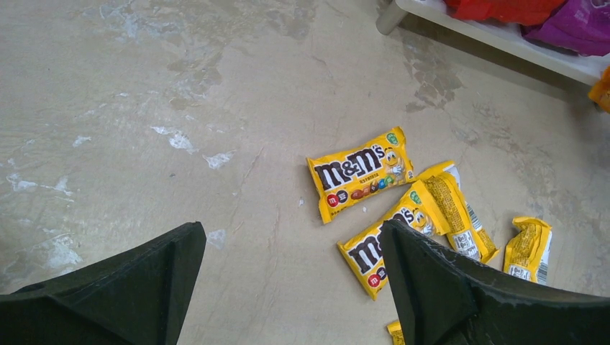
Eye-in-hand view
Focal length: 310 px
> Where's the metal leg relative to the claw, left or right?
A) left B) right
B
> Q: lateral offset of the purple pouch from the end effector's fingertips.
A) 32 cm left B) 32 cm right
B
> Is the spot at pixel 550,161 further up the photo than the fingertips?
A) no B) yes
B
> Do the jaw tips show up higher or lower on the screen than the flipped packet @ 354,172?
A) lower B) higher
A
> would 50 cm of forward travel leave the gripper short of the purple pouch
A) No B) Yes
A
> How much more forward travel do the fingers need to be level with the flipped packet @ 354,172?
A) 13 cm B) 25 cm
A
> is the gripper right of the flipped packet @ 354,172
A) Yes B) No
B
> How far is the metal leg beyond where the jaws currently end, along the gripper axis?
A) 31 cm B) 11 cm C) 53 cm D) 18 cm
A
